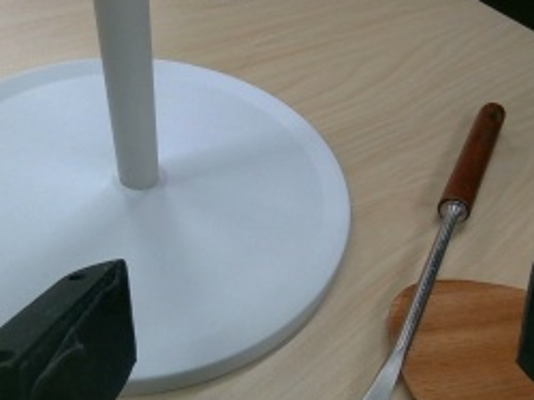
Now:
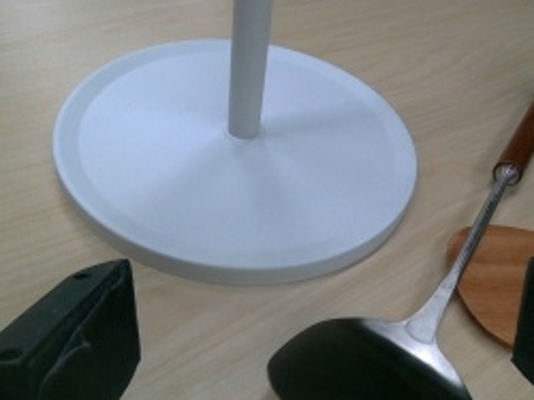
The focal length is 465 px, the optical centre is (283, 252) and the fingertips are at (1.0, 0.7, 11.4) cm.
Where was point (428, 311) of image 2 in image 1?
[371, 399]
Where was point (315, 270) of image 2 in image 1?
[228, 365]
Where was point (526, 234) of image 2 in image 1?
[476, 287]
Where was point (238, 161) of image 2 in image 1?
[131, 220]
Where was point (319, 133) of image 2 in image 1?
[233, 174]
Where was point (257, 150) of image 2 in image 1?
[156, 204]
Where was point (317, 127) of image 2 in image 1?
[230, 166]
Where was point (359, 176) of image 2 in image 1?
[282, 229]
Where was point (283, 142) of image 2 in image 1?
[188, 190]
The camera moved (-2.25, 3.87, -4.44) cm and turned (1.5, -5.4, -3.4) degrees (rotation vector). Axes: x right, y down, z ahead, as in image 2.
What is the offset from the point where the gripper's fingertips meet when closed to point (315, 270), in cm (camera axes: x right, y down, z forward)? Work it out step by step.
In image 1: (228, 365)
Lens distortion: small
Without the rotation = (228, 365) rotated by (-1.5, 5.4, 3.4) degrees = (265, 375)
Disparity in y = 375 - 270 = 105 px
Pixels from centre = 375 - 252 = 123 px
Depth = (focal length * move down - pixels from centre * move ahead) / disparity = (465 * 3.87 - 123 * (-4.44)) / 105 = (1799.55 - (-546.12)) / 105 = 2345.67 / 105 = 22.3 cm
Right of the camera = (x - centre x) * depth / focal length = (315 - 283) * 22.3 / 465 = 1.5 cm
Down from the camera = (y - centre y) * depth / focal length = (270 - 252) * 22.3 / 465 = 0.9 cm
From the fingertips = (right, down, depth) - fingertips = (1.5, 0.9, 22.3) - (1.0, 0.7, 11.4) = (0.5, 0.2, 10.9) cm
Between the fingers? no
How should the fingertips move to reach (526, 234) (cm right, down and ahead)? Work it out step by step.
In image 1: (476, 287)
Lens distortion: small
Without the rotation = (476, 287) rotated by (-1.5, 5.4, 3.4) degrees = (527, 314)
Disparity in y = 314 - 234 = 80 px
Pixels from centre = 314 - 252 = 62 px
Depth = (focal length * move down - pixels from centre * move ahead) / disparity = (465 * 3.87 - 62 * (-4.44)) / 80 = (1799.55 - (-275.28)) / 80 = 2074.83 / 80 = 25.9 cm
Right of the camera = (x - centre x) * depth / focal length = (526 - 283) * 25.9 / 465 = 13.5 cm
Down from the camera = (y - centre y) * depth / focal length = (234 - 252) * 25.9 / 465 = -1.0 cm
From the fingertips = (right, down, depth) - fingertips = (13.5, -1.0, 25.9) - (1.0, 0.7, 11.4) = (12.5, -1.7, 14.5) cm
Between the fingers? no
